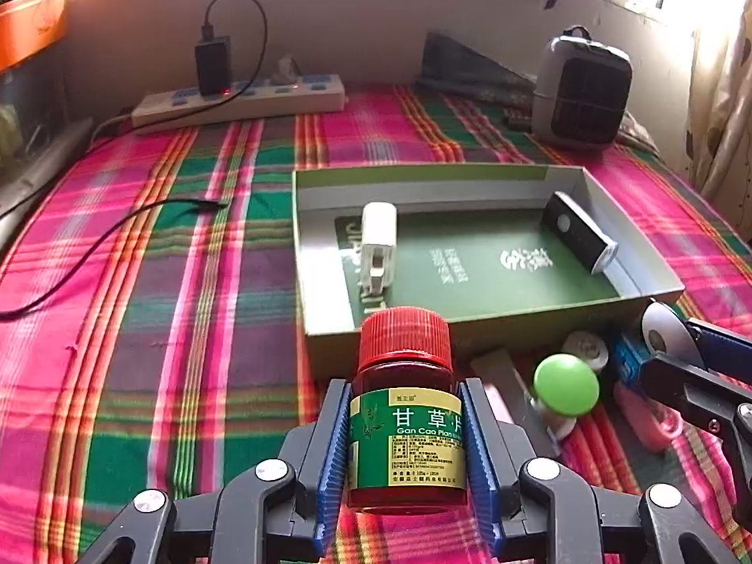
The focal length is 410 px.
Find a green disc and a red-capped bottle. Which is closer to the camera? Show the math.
Green disc: pixel (563, 381), depth ≈ 17.7 cm
Red-capped bottle: pixel (408, 459), depth ≈ 9.1 cm
Depths: 9.1 < 17.7
Closer: red-capped bottle
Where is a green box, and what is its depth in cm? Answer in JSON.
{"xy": [478, 261], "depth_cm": 27.5}
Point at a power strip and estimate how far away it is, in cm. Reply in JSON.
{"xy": [315, 92], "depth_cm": 42.7}
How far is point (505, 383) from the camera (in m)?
0.198
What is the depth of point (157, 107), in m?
0.387
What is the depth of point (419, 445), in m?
0.093
